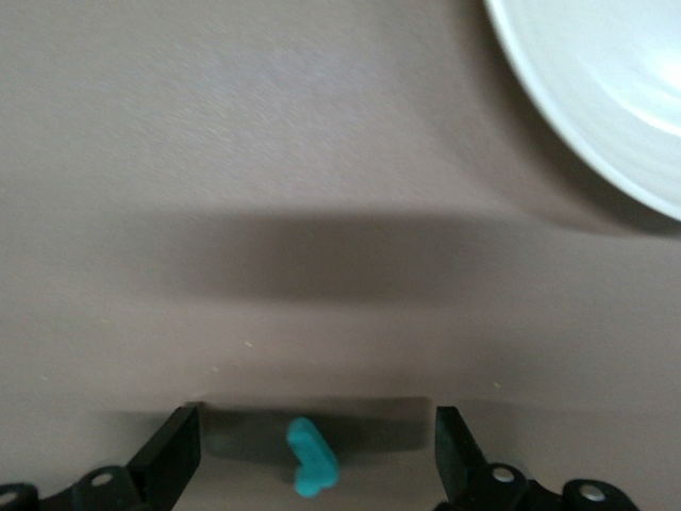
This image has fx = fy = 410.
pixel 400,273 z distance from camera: 14 cm
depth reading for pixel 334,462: 15 cm
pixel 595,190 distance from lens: 14 cm
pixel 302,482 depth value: 15 cm
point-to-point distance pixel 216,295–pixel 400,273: 6 cm
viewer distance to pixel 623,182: 11 cm
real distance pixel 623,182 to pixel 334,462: 13 cm
